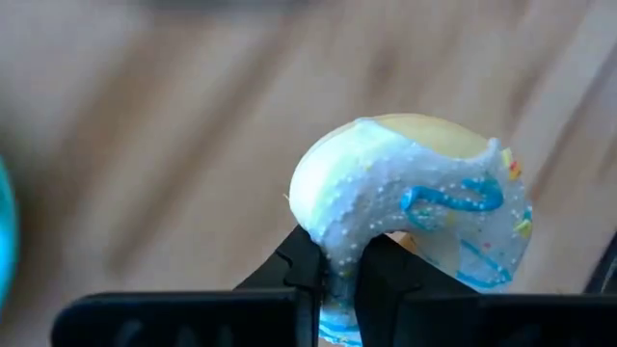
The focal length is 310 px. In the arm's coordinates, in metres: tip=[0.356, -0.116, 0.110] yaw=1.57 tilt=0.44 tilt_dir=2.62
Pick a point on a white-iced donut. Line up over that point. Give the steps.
White-iced donut: pixel (410, 197)
Going straight down, the gripper lands at: (290, 208)
Error right in the image ≈ 0.007 m
Error up in the image ≈ 0.013 m
Image right, in the arm's axes = (cos(yaw), sin(yaw)) = (cos(1.57), sin(1.57)) = (0.001, 1.000)
Image up, in the arm's axes = (-sin(yaw), cos(yaw)) = (-1.000, 0.001)
Move = error right × image right + error up × image up = 0.007 × (0.001, 1.000) + 0.013 × (-1.000, 0.001) = (-0.013, 0.007) m
Target = tip + move = (0.356, -0.116) + (-0.013, 0.007) = (0.343, -0.109) m
Length of the move = √((-0.013)² + 0.007²) = 0.015 m
Lined up before moving (within 0.02 m)? 0.015 < 0.02, so yes
